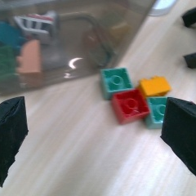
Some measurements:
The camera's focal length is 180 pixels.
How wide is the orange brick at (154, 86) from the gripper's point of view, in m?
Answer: Around 0.035 m across.
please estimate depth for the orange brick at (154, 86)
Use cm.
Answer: The orange brick at (154, 86) sits about 20.1 cm away.
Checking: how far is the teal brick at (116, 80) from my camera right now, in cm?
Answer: The camera is 21.9 cm from the teal brick at (116, 80).
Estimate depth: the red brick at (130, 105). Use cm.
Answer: 20.7 cm, roughly.
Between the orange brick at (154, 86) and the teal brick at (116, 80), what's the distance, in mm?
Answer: They're about 45 mm apart.
